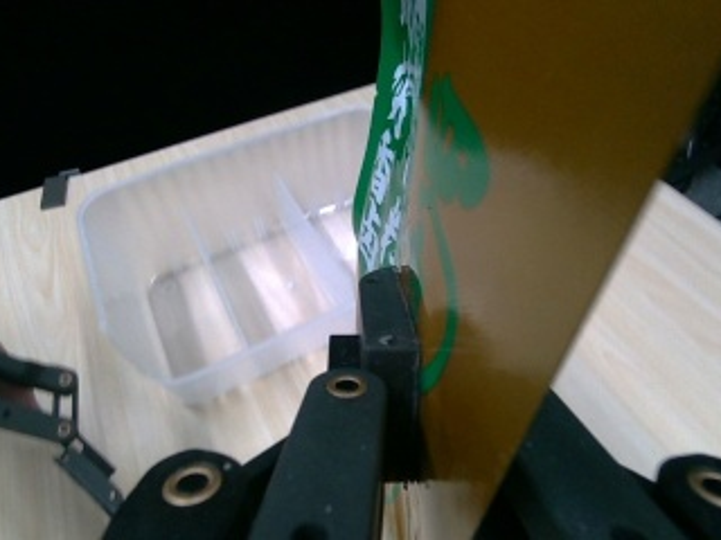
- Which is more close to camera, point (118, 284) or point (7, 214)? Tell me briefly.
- Going with point (118, 284).
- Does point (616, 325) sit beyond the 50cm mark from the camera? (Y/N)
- N.
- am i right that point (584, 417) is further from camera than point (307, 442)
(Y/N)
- Y.
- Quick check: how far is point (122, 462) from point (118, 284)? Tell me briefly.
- Close to 12cm.
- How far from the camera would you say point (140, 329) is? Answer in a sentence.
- I'd say 35cm.
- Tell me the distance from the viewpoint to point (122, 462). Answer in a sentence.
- It's 31cm away.
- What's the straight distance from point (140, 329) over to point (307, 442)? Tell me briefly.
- About 33cm, straight-line.
